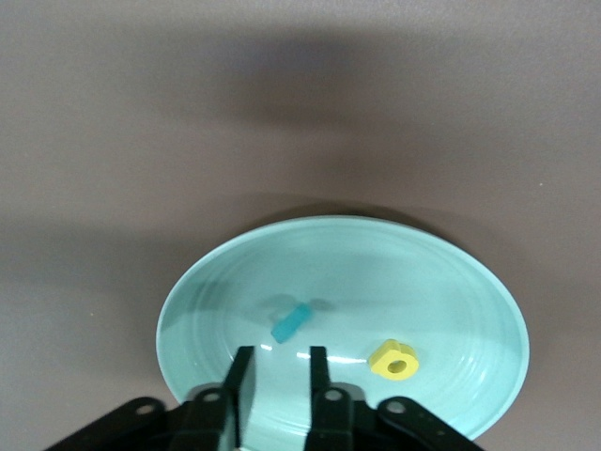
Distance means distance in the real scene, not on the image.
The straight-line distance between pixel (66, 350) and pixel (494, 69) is 29 cm.
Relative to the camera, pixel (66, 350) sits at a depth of 24 cm.
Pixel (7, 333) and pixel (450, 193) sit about 28 cm from each other.
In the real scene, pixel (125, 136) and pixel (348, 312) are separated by 14 cm, point to point.
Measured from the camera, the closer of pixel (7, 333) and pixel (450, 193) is pixel (450, 193).
